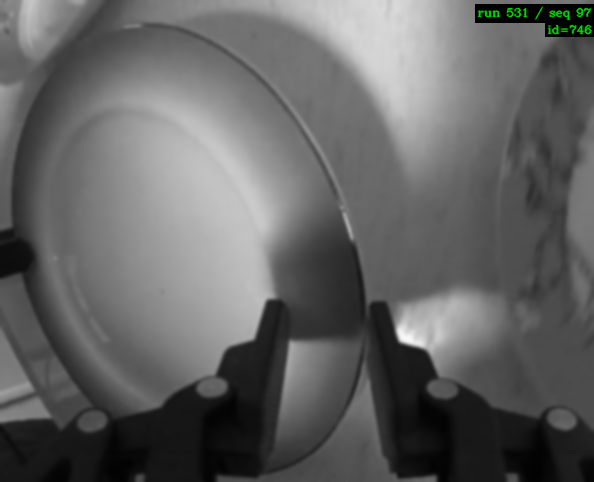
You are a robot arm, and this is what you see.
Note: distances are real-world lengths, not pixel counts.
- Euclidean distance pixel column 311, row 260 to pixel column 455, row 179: 5.9 centimetres
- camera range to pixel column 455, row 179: 13.3 centimetres
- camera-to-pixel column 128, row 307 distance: 17.5 centimetres
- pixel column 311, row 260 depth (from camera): 12.4 centimetres
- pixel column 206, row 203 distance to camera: 14.3 centimetres
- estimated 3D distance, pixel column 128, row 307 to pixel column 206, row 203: 7.2 centimetres
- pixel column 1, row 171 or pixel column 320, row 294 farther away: pixel column 1, row 171
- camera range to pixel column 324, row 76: 15.0 centimetres
